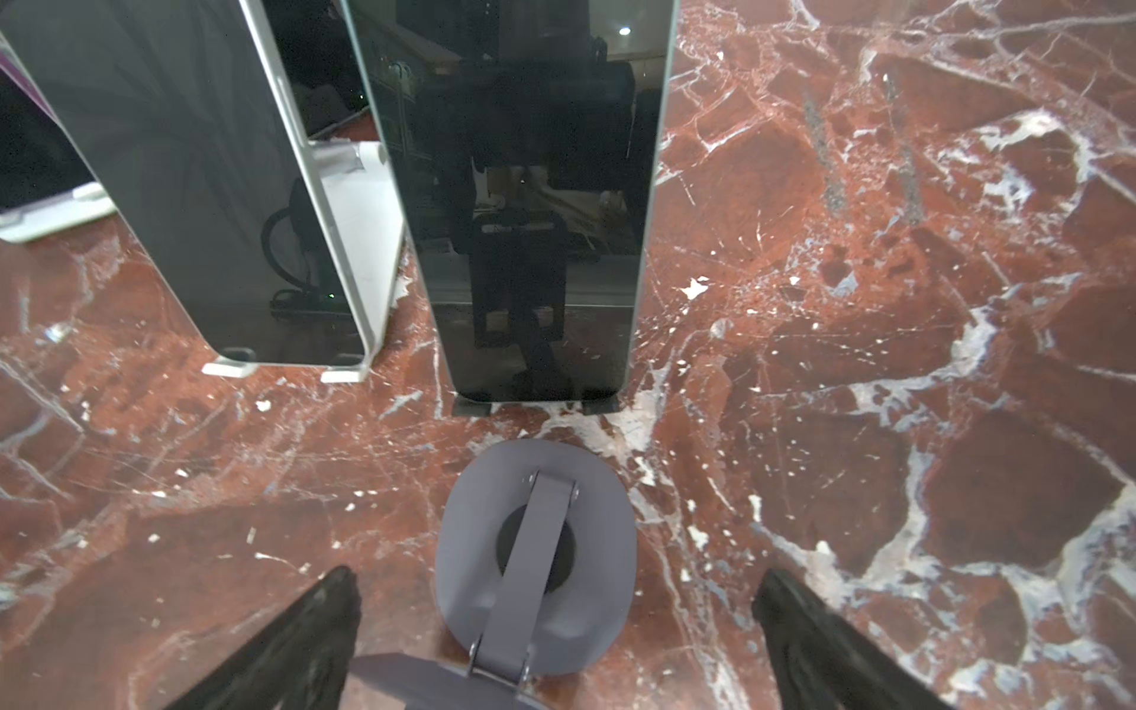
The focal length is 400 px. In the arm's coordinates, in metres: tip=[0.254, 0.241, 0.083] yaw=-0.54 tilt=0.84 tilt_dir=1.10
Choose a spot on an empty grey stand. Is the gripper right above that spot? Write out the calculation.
Empty grey stand: at (534, 554)
Where the gripper would land: (559, 568)
Gap right in the picture ≈ -0.008 m
Gap up in the picture ≈ 0.004 m
Picture right, in the arm's axes = (cos(yaw), sin(yaw)) = (cos(-0.54), sin(-0.54)) = (0.858, -0.514)
Picture up, in the arm's axes = (-sin(yaw), cos(yaw)) = (0.514, 0.858)
Move = gap right × picture right + gap up × picture up = -0.008 × (0.858, -0.514) + 0.004 × (0.514, 0.858) = (-0.005, 0.008) m
Goal = tip + move = (0.254, 0.241) + (-0.005, 0.008) = (0.249, 0.249) m
Length of the move = √((-0.005)² + 0.008²) = 0.009 m
Lined up (within 0.02 m)? 0.009 < 0.02, so yes
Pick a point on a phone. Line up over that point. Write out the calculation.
Phone: at (528, 203)
Where the gripper would land: (559, 568)
Gap right in the picture ≈ -0.004 m
Gap up in the picture ≈ 0.091 m
Picture right, in the arm's axes = (cos(yaw), sin(yaw)) = (cos(-0.54), sin(-0.54)) = (0.858, -0.514)
Picture up, in the arm's axes = (-sin(yaw), cos(yaw)) = (0.514, 0.858)
Move = gap right × picture right + gap up × picture up = -0.004 × (0.858, -0.514) + 0.091 × (0.514, 0.858) = (0.043, 0.080) m
Goal = tip + move = (0.254, 0.241) + (0.043, 0.080) = (0.297, 0.321) m
Length of the move = √(0.043² + 0.080²) = 0.091 m
Lined up to begin with (within 0.02 m)? 0.091 ≥ 0.02, so no
